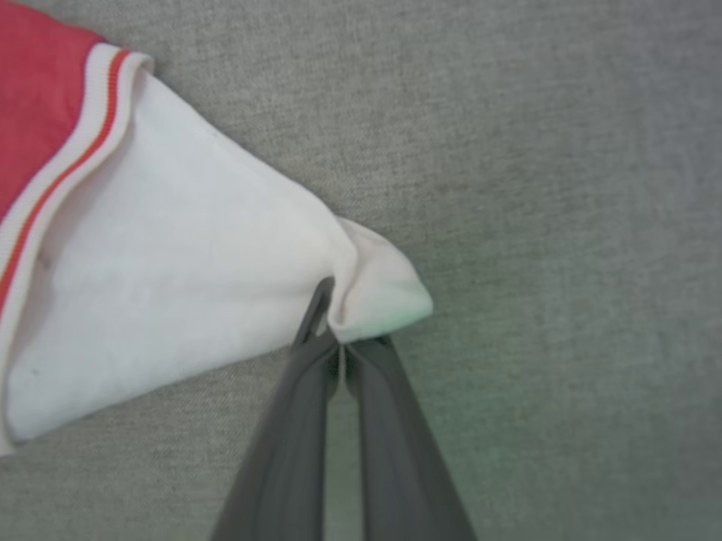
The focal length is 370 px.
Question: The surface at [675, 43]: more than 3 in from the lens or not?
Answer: yes

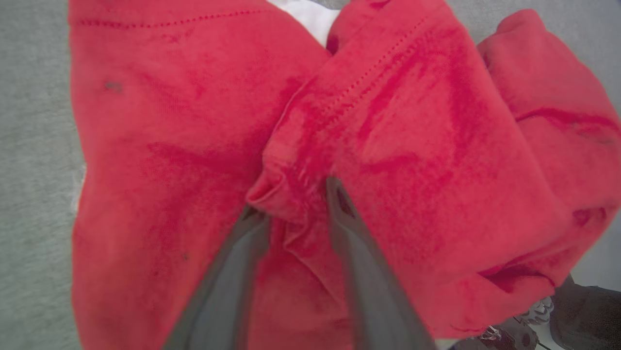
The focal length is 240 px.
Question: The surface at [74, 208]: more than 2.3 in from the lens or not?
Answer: yes

